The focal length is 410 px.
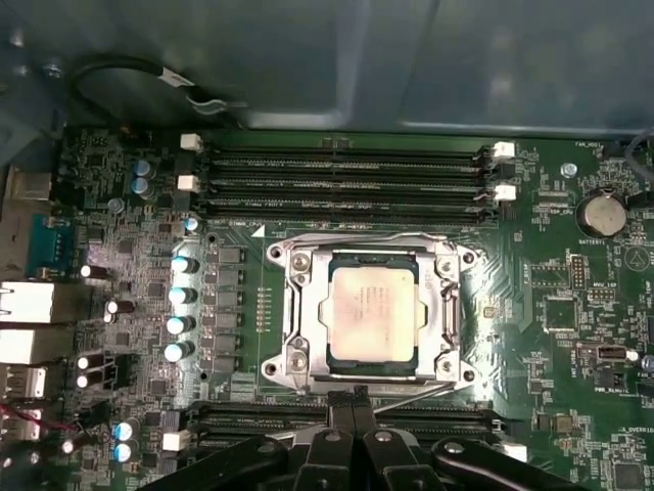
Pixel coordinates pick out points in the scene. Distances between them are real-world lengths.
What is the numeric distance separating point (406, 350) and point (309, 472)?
106 millimetres

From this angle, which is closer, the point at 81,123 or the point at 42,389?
the point at 42,389

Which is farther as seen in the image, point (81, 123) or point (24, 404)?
point (81, 123)

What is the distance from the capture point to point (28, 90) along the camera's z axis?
0.149m

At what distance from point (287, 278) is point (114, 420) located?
10.5 cm

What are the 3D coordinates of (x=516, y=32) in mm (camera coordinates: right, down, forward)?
(62, -71, 131)

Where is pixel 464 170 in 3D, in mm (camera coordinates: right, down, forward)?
(70, -40, 202)

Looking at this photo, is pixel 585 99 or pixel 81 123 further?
pixel 81 123

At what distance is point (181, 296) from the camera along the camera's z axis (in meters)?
0.188

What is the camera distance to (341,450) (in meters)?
0.101

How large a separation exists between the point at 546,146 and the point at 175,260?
0.633 feet

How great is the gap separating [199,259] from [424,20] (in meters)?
0.140

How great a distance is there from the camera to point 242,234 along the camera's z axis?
200 millimetres

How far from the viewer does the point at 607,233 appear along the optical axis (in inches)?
7.64

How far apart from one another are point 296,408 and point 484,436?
0.284 feet

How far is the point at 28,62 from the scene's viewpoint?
0.146 metres

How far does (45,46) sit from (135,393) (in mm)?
149

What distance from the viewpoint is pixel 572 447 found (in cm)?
18.8

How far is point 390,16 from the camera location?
0.125m

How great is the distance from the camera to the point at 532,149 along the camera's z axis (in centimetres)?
20.6

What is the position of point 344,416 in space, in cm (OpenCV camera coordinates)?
(0.7, 5.5, 13.3)
